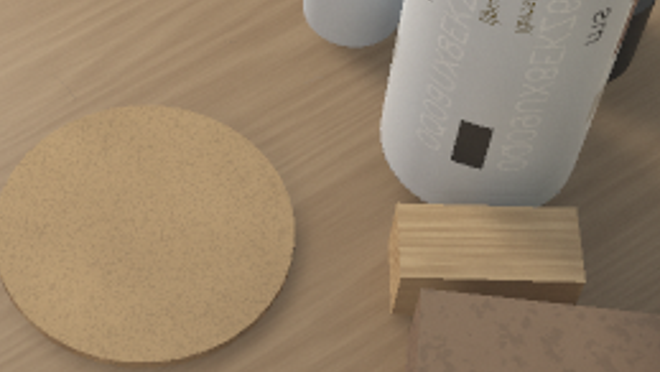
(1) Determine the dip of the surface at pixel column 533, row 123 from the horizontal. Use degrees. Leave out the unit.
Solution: 90
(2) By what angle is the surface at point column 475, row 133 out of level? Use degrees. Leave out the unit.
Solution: 90
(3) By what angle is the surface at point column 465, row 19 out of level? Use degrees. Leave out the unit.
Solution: 90
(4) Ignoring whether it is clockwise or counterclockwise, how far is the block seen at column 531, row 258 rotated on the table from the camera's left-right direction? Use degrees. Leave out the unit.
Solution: 1
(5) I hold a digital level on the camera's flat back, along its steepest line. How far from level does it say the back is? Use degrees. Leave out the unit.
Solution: 34
